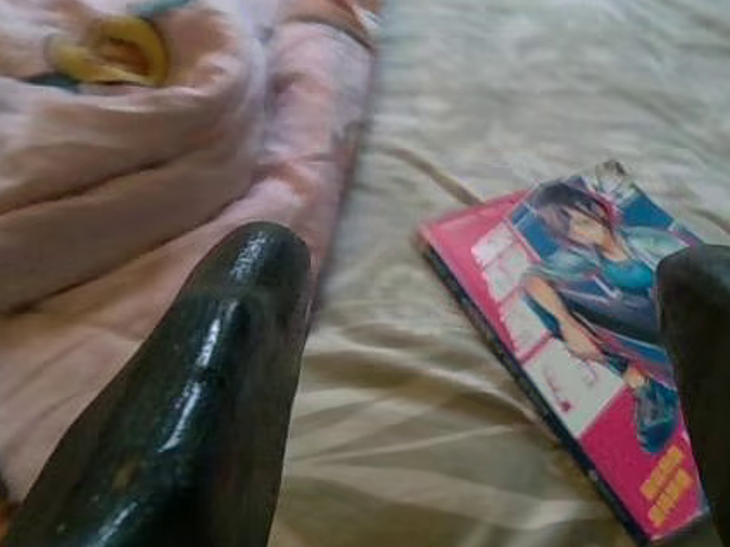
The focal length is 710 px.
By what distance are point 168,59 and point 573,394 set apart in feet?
0.989

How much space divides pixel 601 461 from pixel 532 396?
4.3cm

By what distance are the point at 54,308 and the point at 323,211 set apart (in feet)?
0.453

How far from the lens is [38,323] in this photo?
1.064ft

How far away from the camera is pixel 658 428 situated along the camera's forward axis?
297mm

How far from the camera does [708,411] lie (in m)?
0.085

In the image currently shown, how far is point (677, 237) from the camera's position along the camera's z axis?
1.268 ft

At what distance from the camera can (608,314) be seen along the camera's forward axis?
1.130ft

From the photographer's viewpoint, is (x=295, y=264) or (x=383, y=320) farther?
(x=383, y=320)

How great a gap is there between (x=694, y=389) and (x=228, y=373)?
0.060 meters

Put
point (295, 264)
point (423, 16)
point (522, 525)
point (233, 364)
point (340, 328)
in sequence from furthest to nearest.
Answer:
point (423, 16) → point (340, 328) → point (522, 525) → point (295, 264) → point (233, 364)

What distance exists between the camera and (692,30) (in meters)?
0.610

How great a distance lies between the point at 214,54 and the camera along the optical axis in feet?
1.297

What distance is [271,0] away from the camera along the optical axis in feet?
1.756

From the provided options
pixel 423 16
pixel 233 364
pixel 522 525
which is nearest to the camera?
pixel 233 364

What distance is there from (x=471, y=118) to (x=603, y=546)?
0.313m

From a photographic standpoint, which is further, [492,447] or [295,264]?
[492,447]

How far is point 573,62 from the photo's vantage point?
0.565 m

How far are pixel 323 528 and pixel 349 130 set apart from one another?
0.244 m

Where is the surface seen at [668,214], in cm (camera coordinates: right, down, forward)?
(18.2, -3.5, 40.1)

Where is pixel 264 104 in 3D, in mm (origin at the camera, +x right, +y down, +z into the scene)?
(-59, -100, 410)

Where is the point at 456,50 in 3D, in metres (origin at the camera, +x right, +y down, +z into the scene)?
(0.077, -0.189, 0.573)

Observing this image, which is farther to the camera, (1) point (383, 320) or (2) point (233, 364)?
(1) point (383, 320)
